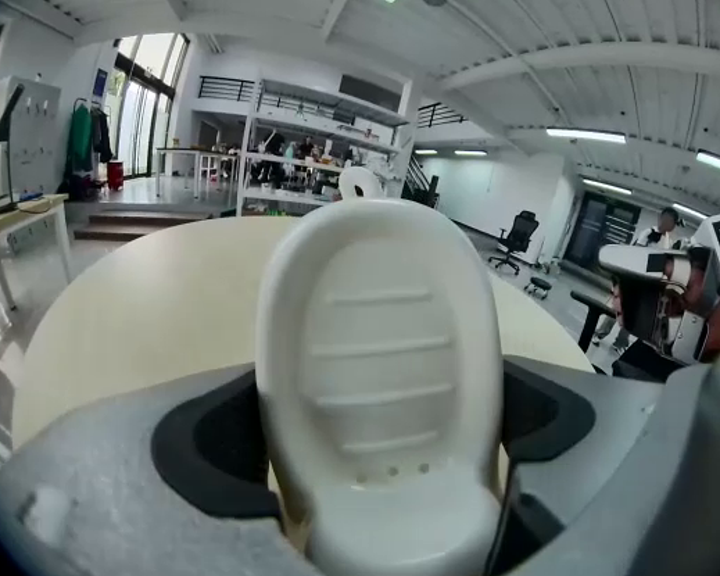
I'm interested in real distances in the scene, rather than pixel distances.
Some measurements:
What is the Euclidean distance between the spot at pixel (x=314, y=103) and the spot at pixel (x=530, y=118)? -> 3.61m
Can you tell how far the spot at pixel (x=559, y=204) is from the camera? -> 3.39m
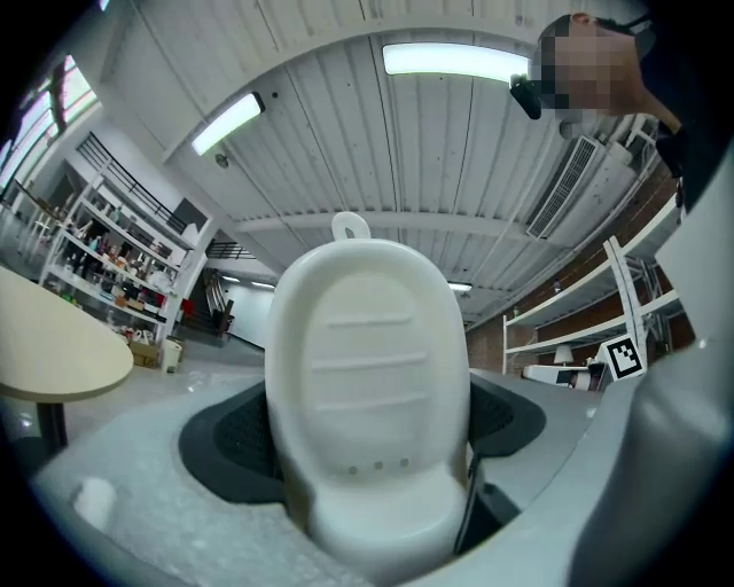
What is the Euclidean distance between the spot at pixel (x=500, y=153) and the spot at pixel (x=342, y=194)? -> 1.79m
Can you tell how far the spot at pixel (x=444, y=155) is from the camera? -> 1.30m
